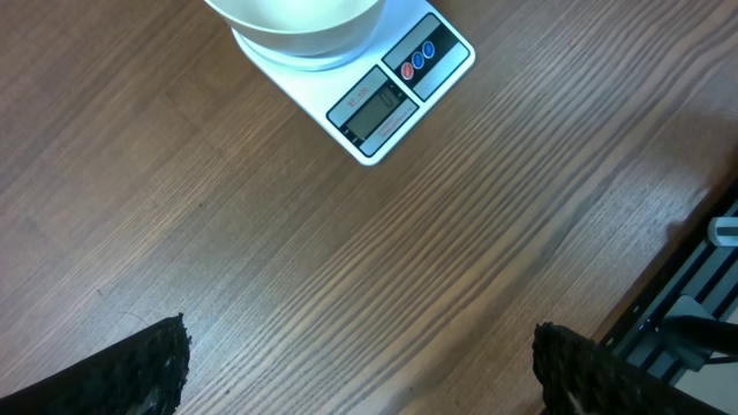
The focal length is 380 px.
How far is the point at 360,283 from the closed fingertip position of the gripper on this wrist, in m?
0.242

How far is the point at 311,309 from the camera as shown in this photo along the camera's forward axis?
33.1cm

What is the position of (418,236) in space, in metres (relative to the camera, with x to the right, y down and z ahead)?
(0.044, 0.026, 0.341)

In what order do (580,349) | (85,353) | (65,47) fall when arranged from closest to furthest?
1. (580,349)
2. (85,353)
3. (65,47)

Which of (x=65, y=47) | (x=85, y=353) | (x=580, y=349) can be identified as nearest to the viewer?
(x=580, y=349)

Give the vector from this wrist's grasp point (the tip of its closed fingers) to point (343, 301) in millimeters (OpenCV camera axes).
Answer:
(-23, 49, 238)

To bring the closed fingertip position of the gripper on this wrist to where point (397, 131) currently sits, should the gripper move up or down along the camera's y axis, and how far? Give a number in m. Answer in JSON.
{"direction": "up", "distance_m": 0.102}

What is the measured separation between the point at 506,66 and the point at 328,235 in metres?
0.237

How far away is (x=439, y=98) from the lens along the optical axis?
355mm

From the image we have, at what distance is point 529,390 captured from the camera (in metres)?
0.331

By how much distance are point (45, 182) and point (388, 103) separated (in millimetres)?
318

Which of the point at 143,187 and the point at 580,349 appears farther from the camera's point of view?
the point at 143,187

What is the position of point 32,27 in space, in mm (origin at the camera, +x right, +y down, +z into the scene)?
(-318, -171, 350)

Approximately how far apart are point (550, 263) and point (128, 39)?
44.9 cm

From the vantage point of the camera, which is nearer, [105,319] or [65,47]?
[105,319]

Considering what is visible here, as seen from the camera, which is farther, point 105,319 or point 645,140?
point 645,140

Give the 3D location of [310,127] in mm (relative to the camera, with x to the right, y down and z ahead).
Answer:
(-55, -75, 348)

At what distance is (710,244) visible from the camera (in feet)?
1.131

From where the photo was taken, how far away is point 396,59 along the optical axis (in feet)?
1.102

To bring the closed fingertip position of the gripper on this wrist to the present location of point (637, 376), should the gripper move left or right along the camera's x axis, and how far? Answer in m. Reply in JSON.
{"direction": "right", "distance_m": 0.049}

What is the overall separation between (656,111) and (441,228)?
0.806 ft

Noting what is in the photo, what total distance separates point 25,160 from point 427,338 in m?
0.397

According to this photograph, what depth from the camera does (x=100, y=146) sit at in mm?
340

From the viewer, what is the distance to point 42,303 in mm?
324

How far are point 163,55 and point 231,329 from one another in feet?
0.860

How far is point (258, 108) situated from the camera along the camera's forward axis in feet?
1.144

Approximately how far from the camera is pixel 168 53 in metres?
0.351
